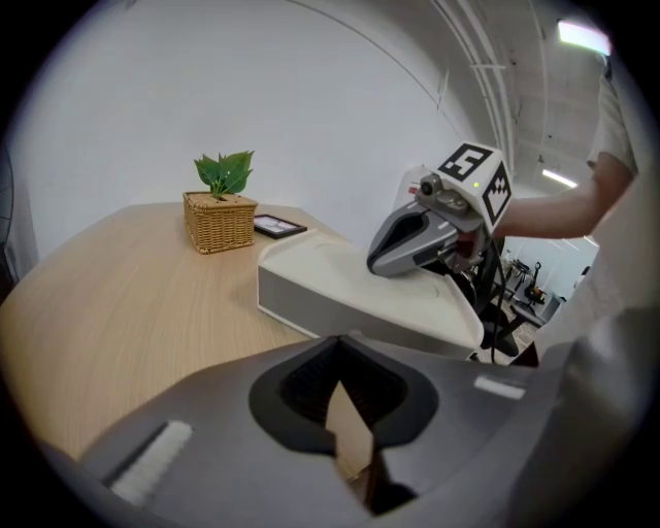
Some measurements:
the box at (340, 295) distance to camera - 5.4 inches
the point at (357, 241) distance to camera - 52.7 inches
the point at (284, 236) distance to camera - 17.0 inches
the point at (367, 199) distance to camera - 46.6 inches
the point at (259, 344) distance to camera - 5.6 inches
the point at (315, 142) distance to camera - 31.2 inches
closer to camera (the point at (376, 211) vs the point at (336, 187)) - the point at (336, 187)
distance the box at (340, 295) to the point at (367, 199) - 47.5 inches
